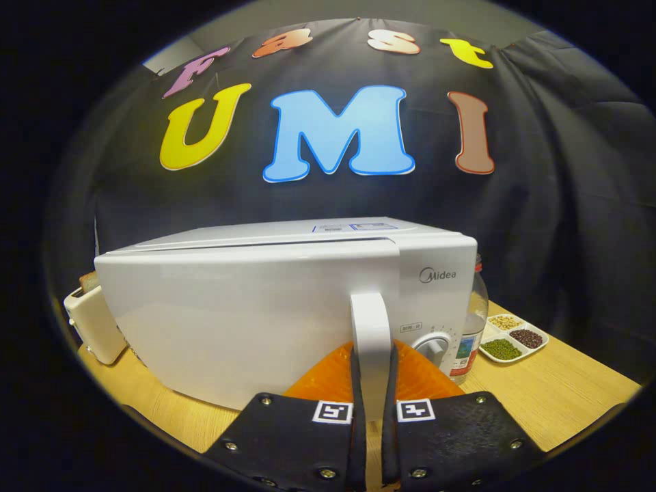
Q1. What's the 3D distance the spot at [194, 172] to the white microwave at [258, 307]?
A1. approximately 550 mm

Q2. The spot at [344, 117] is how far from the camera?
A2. approximately 447 mm

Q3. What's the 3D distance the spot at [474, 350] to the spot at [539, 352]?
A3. approximately 195 mm

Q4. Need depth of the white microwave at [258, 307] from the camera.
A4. approximately 141 mm

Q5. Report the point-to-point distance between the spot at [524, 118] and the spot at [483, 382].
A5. approximately 830 mm

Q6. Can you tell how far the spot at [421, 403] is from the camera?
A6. approximately 60 mm

